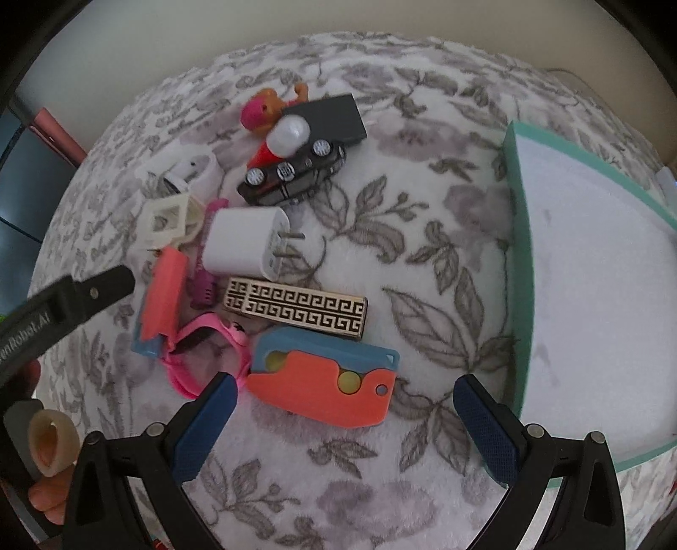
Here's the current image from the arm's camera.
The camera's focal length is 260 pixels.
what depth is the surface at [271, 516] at The surface at [271, 516] sits about 11.3 centimetres away.
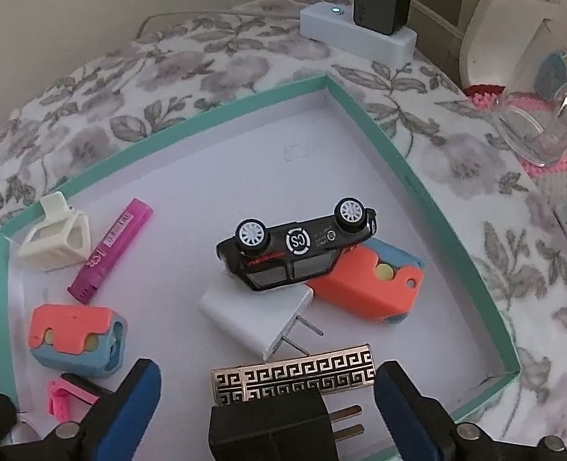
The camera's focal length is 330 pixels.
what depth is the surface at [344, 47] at The surface at [344, 47] sits about 29.2 centimetres away.
